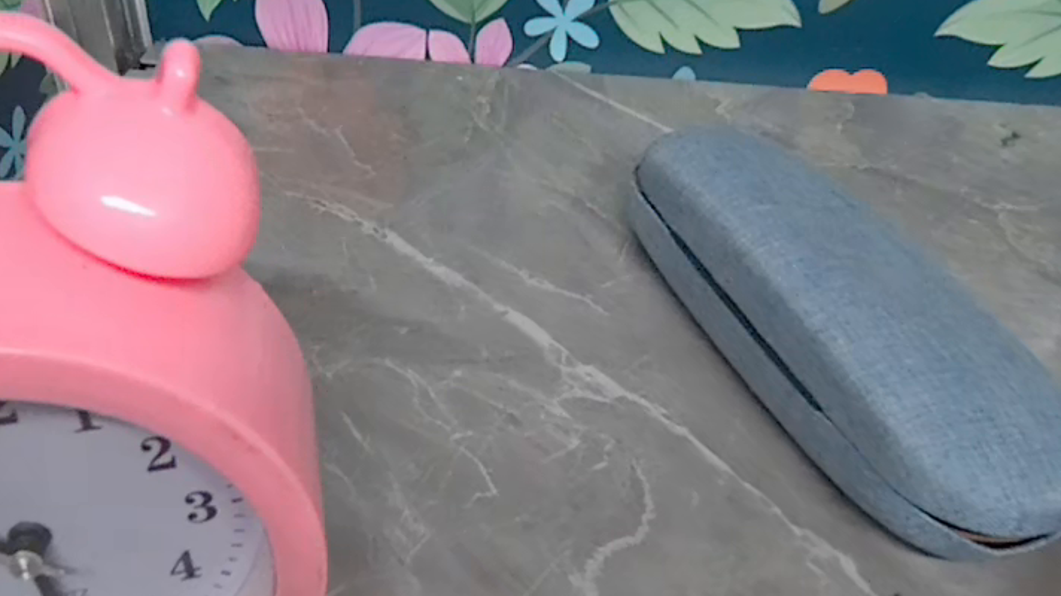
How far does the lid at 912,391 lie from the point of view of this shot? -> 237 mm
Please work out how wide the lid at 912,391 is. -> 61 mm
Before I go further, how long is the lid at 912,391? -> 157 mm
